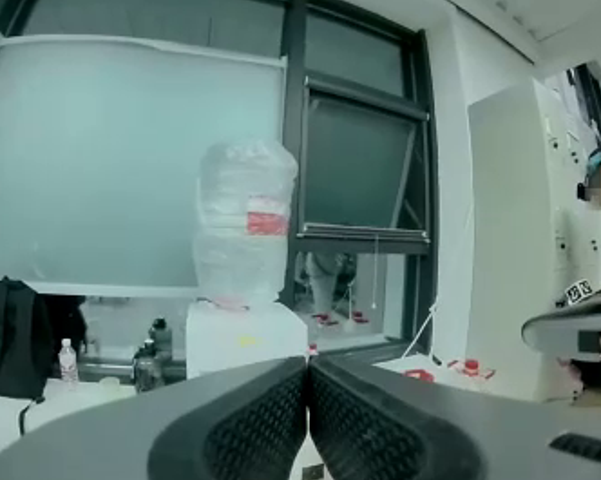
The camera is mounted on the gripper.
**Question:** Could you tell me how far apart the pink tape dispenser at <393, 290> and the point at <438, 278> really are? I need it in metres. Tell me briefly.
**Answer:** I don't see any pink tape dispenser in this image.

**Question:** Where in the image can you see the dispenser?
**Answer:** <247, 339>

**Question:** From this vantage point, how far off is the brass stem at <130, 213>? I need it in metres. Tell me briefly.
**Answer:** I don't see the brass stem anywhere in the frame.

